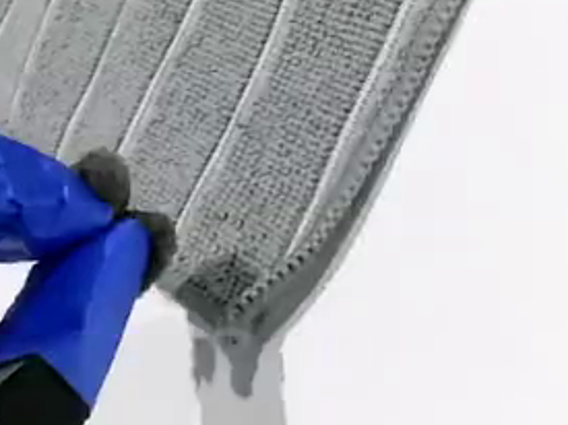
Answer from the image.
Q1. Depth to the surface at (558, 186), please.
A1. Estimated at 114 mm.

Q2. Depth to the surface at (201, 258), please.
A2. Estimated at 149 mm.

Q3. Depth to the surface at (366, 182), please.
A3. Estimated at 132 mm.

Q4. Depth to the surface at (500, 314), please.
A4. Estimated at 116 mm.

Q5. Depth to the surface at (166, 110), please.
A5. Estimated at 162 mm.

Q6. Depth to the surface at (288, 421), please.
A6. Estimated at 134 mm.

